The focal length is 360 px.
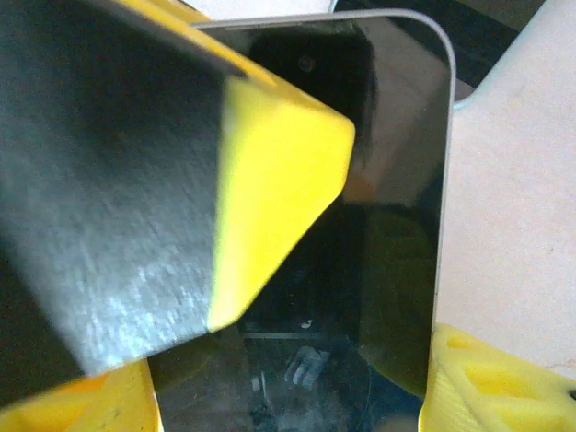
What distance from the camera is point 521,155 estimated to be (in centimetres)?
15.5

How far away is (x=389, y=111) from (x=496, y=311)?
0.137 m

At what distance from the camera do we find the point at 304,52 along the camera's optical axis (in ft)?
0.221

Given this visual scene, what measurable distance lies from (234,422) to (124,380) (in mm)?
36

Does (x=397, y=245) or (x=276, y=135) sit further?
(x=397, y=245)

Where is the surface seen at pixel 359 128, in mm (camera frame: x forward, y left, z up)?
(72, -14, 17)

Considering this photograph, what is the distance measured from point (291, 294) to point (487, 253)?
12.0 cm

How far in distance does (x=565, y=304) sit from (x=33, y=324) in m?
0.193

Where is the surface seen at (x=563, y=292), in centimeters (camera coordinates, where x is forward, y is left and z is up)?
(15.8, -12.1, -3.3)

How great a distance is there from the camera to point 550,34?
5.77 inches

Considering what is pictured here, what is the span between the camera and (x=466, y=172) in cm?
16.1

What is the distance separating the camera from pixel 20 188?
0.104 ft

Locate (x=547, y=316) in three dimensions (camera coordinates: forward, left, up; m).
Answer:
(0.160, -0.116, -0.045)

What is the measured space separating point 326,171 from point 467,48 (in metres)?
0.122

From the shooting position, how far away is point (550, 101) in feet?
0.490

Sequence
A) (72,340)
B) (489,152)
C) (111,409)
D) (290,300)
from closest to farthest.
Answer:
(72,340) < (111,409) < (290,300) < (489,152)

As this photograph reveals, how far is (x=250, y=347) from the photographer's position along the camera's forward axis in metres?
0.086

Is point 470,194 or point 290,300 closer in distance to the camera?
point 290,300

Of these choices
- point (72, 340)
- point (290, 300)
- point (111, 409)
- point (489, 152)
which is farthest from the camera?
point (489, 152)

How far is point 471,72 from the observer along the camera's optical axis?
0.477 feet

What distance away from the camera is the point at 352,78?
6.9 cm

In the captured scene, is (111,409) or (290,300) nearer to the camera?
(111,409)

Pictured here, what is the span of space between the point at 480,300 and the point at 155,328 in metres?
0.163
